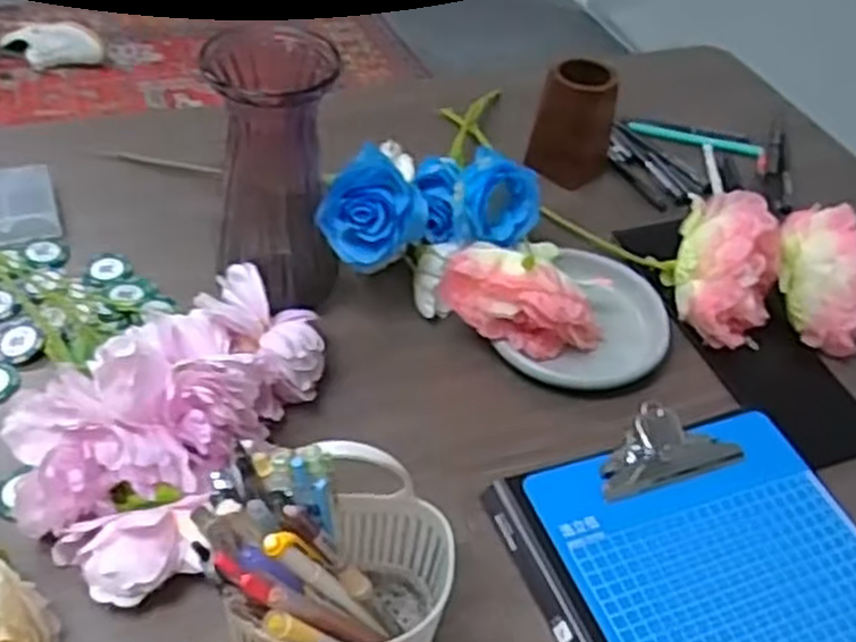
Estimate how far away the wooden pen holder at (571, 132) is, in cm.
83.3
